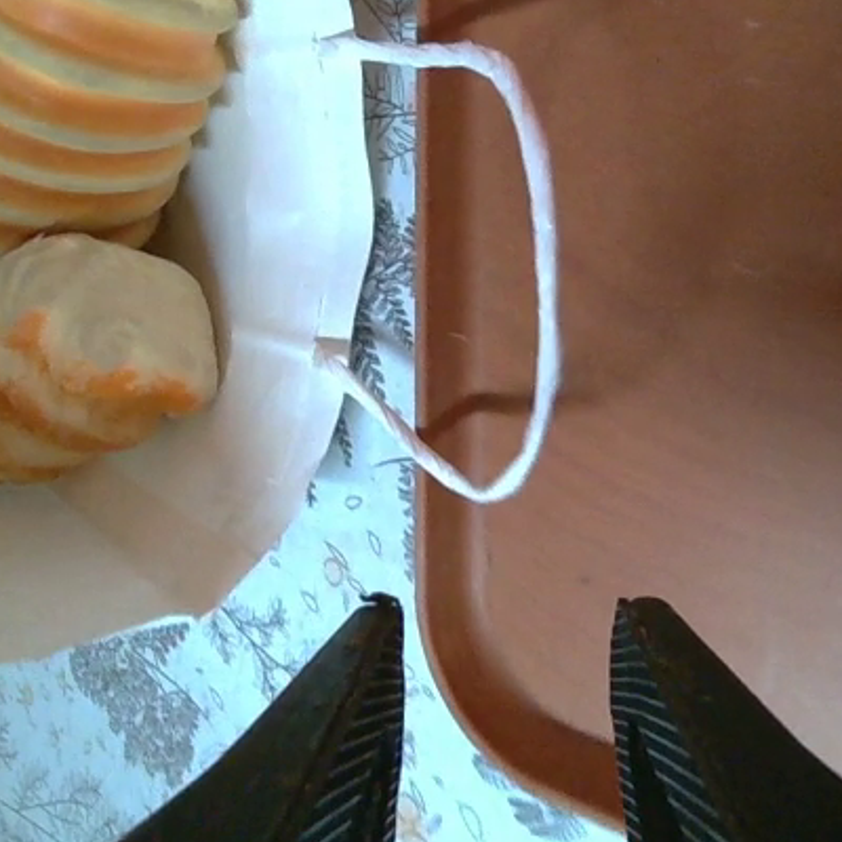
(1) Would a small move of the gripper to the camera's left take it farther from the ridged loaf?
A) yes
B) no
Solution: B) no
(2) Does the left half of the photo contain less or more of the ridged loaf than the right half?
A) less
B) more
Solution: B) more
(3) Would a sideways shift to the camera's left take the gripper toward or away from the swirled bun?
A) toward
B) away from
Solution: A) toward
